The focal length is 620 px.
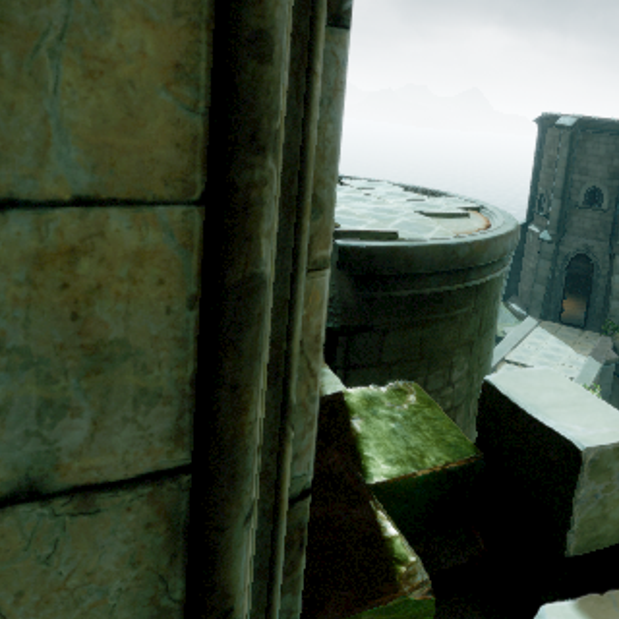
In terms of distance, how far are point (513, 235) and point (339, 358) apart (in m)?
2.69

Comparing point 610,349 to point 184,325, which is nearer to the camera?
point 184,325

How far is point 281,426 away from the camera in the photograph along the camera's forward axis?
1207mm

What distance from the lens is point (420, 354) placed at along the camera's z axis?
22.2 feet

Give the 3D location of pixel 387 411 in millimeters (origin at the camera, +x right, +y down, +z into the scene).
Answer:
(361, 422, 2770)

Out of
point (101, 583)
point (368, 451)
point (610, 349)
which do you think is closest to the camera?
point (101, 583)

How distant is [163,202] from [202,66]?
0.60 feet

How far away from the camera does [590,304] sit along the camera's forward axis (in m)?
27.6

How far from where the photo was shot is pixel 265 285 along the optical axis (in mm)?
923

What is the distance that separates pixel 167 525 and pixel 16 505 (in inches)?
7.8

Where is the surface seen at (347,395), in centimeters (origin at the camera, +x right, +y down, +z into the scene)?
(19, 36, 285)

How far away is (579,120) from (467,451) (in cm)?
2752

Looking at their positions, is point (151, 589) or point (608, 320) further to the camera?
point (608, 320)

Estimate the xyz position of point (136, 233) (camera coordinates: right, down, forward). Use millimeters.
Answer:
(-216, -107, 857)

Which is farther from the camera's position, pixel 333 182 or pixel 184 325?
pixel 333 182

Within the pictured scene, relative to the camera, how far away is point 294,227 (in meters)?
1.09

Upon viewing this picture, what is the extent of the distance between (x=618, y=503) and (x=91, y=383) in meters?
1.93

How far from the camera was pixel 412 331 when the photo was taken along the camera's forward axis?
21.7 ft

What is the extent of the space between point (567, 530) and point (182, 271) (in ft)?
5.90

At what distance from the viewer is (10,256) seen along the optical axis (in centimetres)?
82

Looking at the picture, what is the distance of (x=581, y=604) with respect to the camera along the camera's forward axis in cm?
196

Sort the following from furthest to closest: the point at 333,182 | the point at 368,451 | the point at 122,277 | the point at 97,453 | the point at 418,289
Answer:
the point at 418,289 → the point at 368,451 → the point at 333,182 → the point at 97,453 → the point at 122,277

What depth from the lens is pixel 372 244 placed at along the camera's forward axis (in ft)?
19.7
